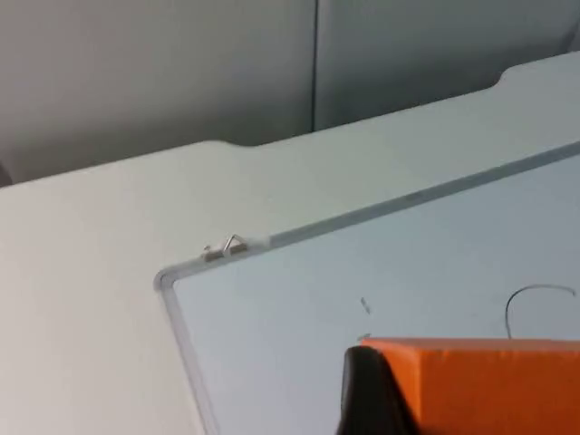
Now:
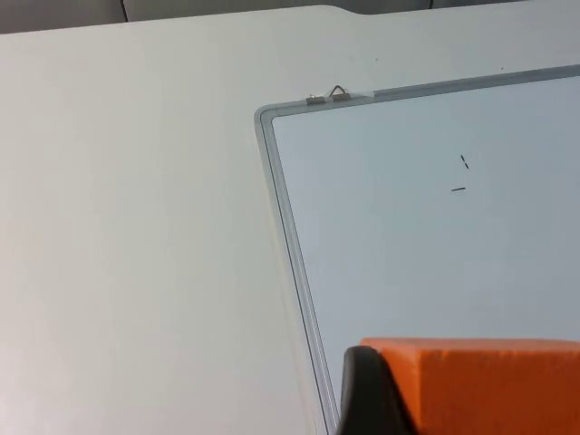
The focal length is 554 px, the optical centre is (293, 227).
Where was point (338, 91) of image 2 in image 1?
[234, 242]
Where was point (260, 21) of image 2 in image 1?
[147, 169]
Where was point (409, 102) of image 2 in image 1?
[303, 245]
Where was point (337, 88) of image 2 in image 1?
[233, 238]
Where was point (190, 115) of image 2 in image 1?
[85, 293]
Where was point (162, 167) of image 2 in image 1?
[61, 362]
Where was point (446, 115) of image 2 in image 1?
[339, 254]
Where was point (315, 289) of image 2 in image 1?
out of view
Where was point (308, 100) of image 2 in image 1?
[205, 256]
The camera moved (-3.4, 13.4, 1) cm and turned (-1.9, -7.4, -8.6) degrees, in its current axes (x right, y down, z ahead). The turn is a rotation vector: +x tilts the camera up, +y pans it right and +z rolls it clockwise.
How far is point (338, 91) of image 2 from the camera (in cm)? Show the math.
In image 1: (234, 242)
Lens distortion: small
Without the rotation = (234, 242) rotated by (1.9, 7.4, 8.6) degrees = (305, 220)
Shift in y = 220 - 91 = 129 px
Pixels from centre = 220 - 227 = -7 px
Depth = (focal length · move down - pixels from centre · move ahead) / shift = (554 · 13.4 - (-7) · 1) / 129 = (7423.6 - (-7)) / 129 = 7430.6 / 129 = 57.6 cm
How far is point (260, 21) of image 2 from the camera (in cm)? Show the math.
In image 1: (147, 169)
Lens distortion: small
Without the rotation = (147, 169) rotated by (1.9, 7.4, 8.6) degrees = (232, 137)
Shift in y = 137 - 21 = 116 px
Pixels from centre = 137 - 227 = -90 px
Depth = (focal length · move down - pixels from centre · move ahead) / shift = (554 · 13.4 - (-90) · 1) / 116 = (7423.6 - (-90)) / 116 = 7513.6 / 116 = 64.8 cm
